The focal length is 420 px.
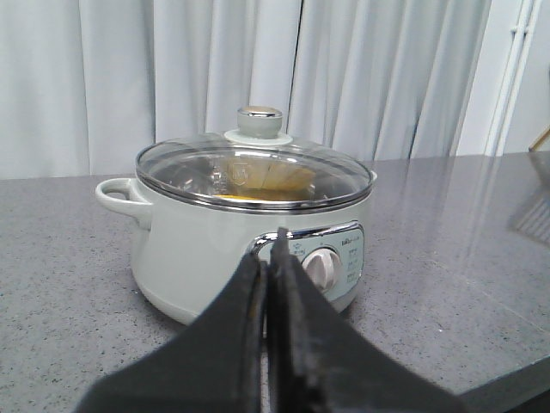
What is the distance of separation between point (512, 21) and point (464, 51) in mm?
158

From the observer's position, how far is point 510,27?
1.117 meters

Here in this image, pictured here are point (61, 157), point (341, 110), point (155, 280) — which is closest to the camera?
point (155, 280)

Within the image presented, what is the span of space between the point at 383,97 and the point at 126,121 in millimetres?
600

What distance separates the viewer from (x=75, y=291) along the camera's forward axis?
0.439 metres

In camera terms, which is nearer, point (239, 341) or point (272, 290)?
point (239, 341)

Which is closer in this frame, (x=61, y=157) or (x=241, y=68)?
(x=61, y=157)

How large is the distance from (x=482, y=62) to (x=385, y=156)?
378mm

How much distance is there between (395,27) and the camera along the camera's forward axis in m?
0.966

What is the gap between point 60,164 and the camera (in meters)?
0.761

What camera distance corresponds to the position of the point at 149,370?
0.061 metres

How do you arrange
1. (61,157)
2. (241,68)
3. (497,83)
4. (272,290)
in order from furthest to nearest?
(497,83)
(241,68)
(61,157)
(272,290)

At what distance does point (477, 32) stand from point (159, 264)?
1.060 m

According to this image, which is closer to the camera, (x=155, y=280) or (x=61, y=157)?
(x=155, y=280)

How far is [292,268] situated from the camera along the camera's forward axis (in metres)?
0.111

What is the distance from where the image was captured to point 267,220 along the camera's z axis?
1.098 ft

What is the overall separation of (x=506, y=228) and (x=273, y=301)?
27.91 inches

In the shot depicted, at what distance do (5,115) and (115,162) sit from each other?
18.7cm

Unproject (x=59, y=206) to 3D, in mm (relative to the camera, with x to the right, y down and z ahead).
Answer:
(-328, 28, 645)

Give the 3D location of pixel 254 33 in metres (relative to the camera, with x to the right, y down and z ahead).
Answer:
(-0.041, -0.305, 0.836)

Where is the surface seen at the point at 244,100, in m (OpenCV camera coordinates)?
(-0.065, -0.182, 0.880)

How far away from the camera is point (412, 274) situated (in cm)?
53.1

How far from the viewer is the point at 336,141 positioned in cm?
100.1
